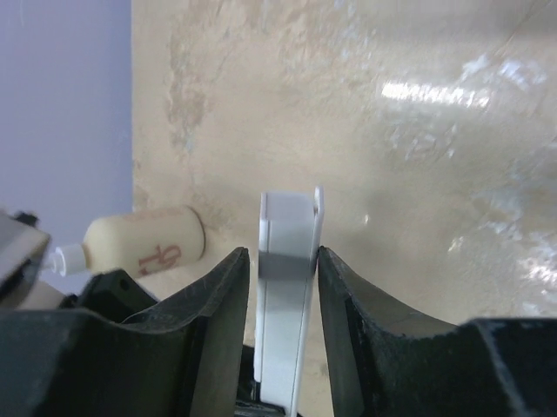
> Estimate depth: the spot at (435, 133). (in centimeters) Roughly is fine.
23cm
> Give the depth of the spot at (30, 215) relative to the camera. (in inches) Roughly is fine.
6in
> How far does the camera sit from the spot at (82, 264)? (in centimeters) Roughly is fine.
35cm
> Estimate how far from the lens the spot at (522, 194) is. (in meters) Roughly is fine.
0.21m
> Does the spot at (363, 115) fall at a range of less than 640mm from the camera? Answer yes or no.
yes
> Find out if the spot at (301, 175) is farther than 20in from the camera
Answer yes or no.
no
